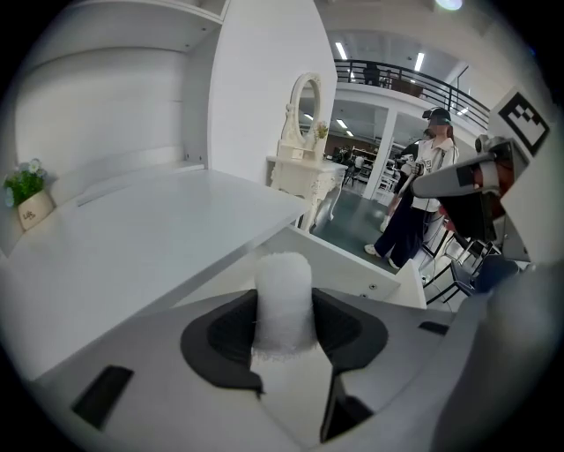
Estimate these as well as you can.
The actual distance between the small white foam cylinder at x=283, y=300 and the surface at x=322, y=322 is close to 31mm.
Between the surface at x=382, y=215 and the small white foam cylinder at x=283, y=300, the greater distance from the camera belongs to the surface at x=382, y=215.
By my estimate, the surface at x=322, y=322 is 75mm from the camera.
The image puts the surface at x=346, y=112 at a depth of 3668mm.
